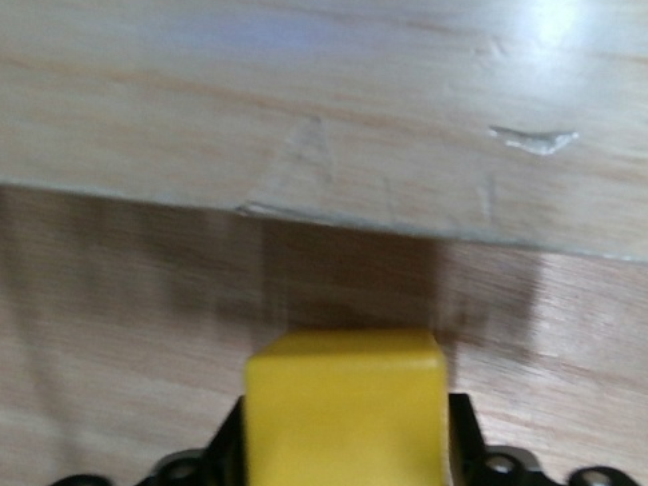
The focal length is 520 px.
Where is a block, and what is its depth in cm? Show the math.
Pixel: (345, 446)
Edges: (246, 447), (449, 440)
Size in pixels = √((449 − 246)² + (447 − 440)²) = 203 px
Actual size ≈ 4.8 cm
Depth = focal length × actual size / size in pixels = 520 × 4.8 / 203 = 12.3 cm
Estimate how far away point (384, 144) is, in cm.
9.2
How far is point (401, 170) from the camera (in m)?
0.092
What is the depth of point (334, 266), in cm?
17.6
